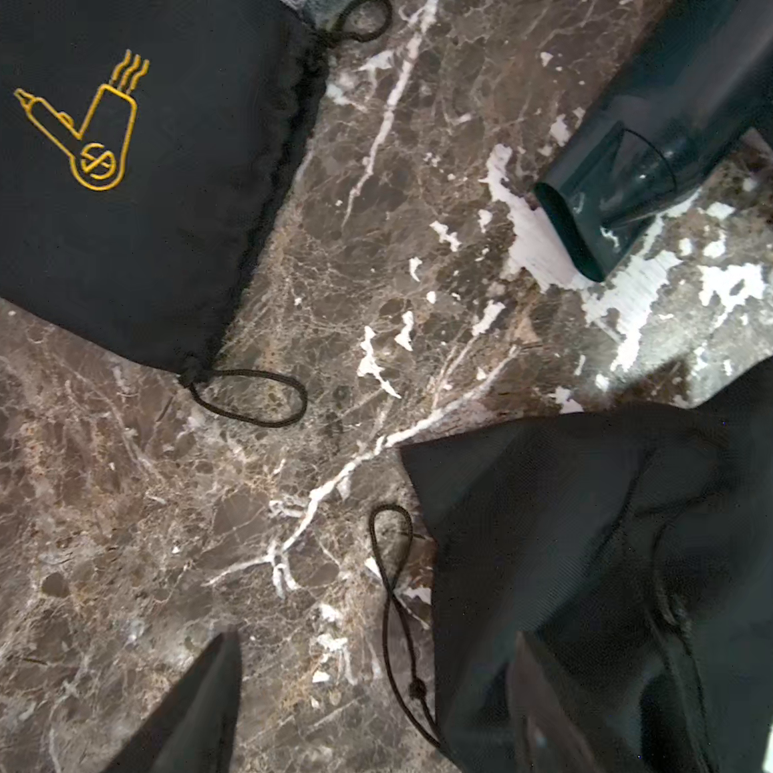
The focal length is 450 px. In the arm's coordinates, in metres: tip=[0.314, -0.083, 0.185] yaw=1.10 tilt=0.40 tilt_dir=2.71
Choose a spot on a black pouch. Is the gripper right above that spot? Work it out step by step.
Black pouch: pixel (63, 145)
Going straight down, the gripper lands at: (377, 468)
Gap right in the image ~ -0.173 m
Gap up in the image ~ 0.172 m
Image right, in the arm's axes = (cos(yaw), sin(yaw)) = (cos(1.10), sin(1.10)) = (0.454, 0.891)
Image up, in the arm's axes = (-sin(yaw), cos(yaw)) = (-0.891, 0.454)
Move = gap right * image right + gap up * image up = -0.173 * (0.454, 0.891) + 0.172 * (-0.891, 0.454) = (-0.232, -0.076) m
New position = tip + move = (0.314, -0.083) + (-0.232, -0.076) = (0.082, -0.159) m
Distance to move = sqrt((-0.232)**2 + (-0.076)**2) = 0.244 m
Lined up (within 0.02 m)? 0.244 >= 0.02, so no
